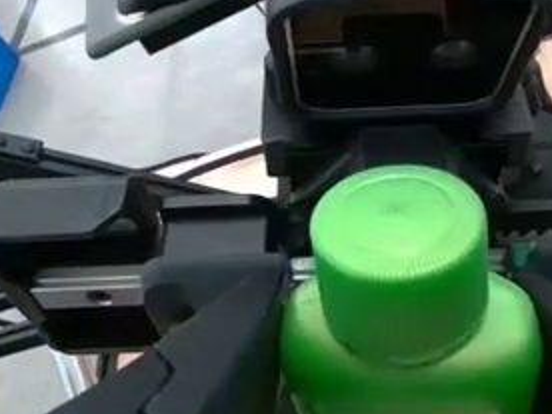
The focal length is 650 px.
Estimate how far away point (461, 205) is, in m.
0.08
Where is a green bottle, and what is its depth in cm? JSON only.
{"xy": [409, 325], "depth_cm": 7.6}
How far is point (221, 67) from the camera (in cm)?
226.7
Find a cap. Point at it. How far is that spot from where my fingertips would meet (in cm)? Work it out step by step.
Where the fingertips would meet: at (400, 298), depth: about 10.9 cm
Cap: at (401, 217), depth: about 8.0 cm
Forward = object depth - fingertip depth = 8.0 - 10.9 = -2.9 cm
Right of the fingertips: about -0.3 cm
Down from the fingertips: about -1.5 cm
Straight-line distance = sqrt(forward^2 + right^2 + down^2) = sqrt((-2.9)^2 + (-0.3)^2 + (-1.5)^2) = 3.3 cm
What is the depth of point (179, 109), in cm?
219.9
